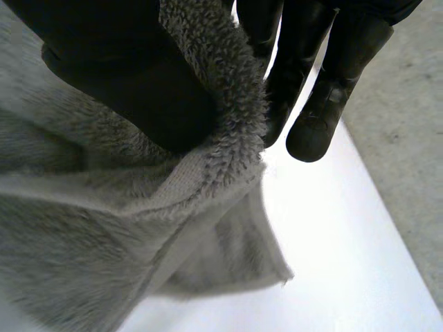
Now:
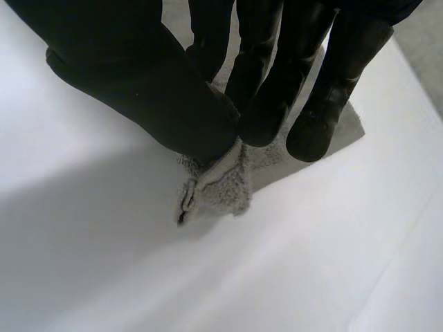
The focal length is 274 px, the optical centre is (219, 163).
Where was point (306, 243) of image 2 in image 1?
out of view
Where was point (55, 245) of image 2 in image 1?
out of view
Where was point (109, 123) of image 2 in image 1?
out of view
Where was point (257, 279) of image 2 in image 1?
out of view
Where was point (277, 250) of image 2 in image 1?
out of view
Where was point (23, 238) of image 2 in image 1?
out of view
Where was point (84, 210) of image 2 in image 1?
out of view
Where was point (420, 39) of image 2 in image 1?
[391, 168]
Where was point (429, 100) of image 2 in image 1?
[399, 231]
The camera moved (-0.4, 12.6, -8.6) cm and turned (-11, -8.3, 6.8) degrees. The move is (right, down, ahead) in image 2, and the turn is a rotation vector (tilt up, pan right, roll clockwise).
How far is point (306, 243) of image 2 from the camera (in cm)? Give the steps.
Match in image 1: out of view, so can't triangulate
Depth ≈ 28.0 cm
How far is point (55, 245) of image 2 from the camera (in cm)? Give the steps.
Match in image 1: out of view, so can't triangulate
Depth ≈ 17.5 cm
